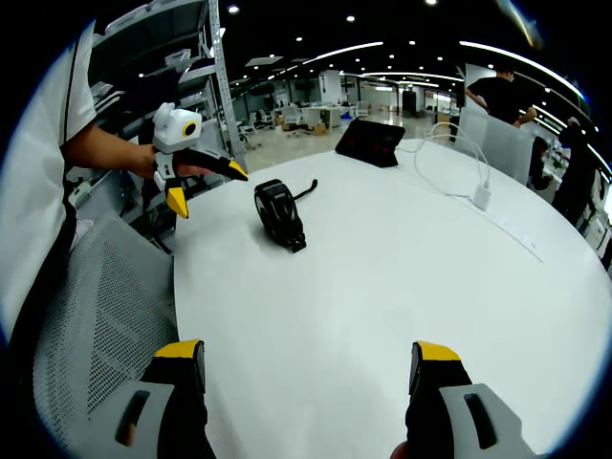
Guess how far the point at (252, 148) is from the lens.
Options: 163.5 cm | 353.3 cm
353.3 cm
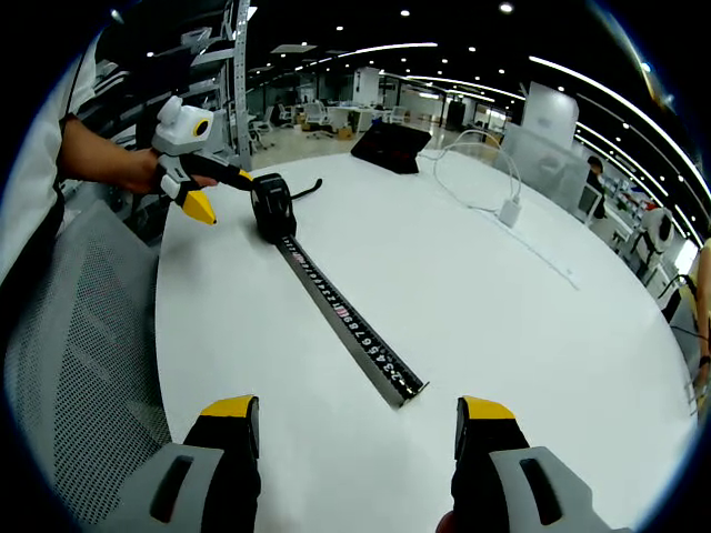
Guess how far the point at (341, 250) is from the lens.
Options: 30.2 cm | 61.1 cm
30.2 cm
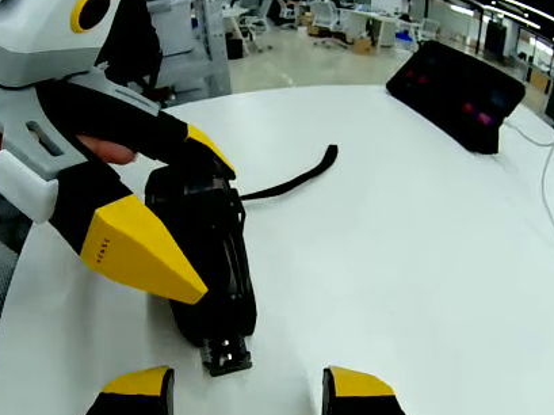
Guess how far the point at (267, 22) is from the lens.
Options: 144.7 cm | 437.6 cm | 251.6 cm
437.6 cm
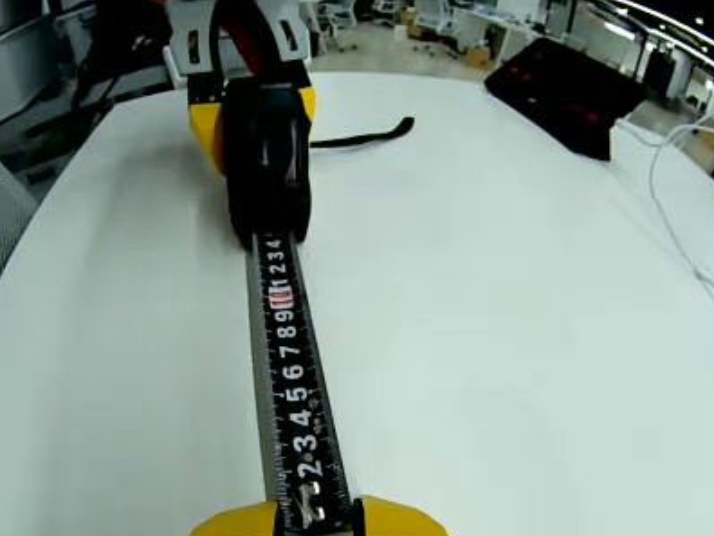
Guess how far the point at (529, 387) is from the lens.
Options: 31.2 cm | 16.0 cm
16.0 cm
